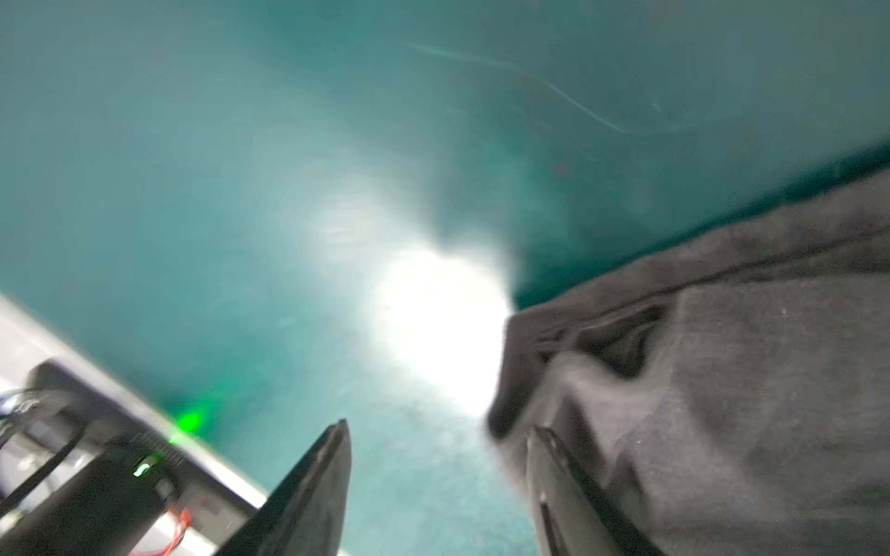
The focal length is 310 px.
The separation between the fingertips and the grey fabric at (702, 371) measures 11.8 cm.
